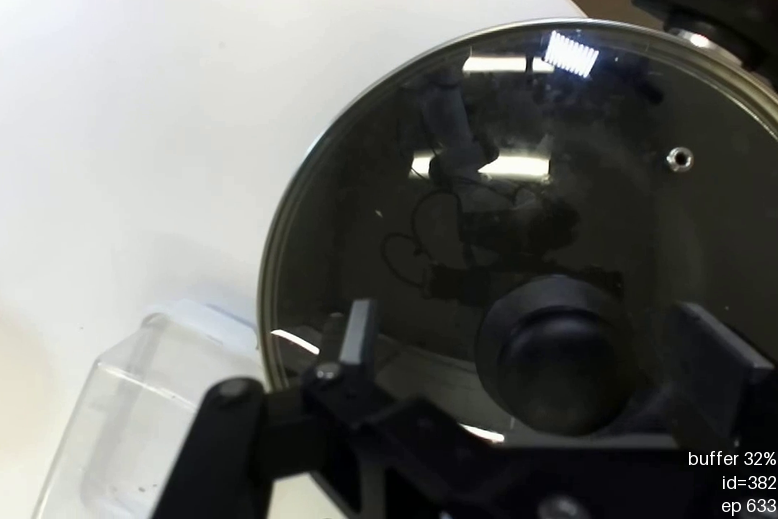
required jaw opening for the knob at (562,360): 2.1 inches
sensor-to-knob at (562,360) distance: 6.9 inches
